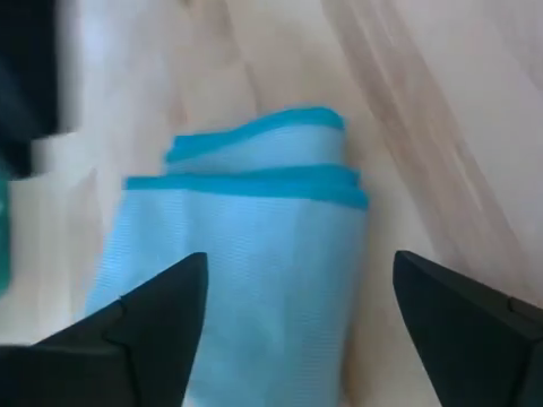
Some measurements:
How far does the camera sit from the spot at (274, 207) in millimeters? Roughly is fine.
122 millimetres
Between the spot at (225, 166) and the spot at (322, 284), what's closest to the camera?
the spot at (322, 284)
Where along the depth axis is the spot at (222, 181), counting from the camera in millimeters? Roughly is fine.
135 millimetres
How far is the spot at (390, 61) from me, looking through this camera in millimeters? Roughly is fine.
139 millimetres
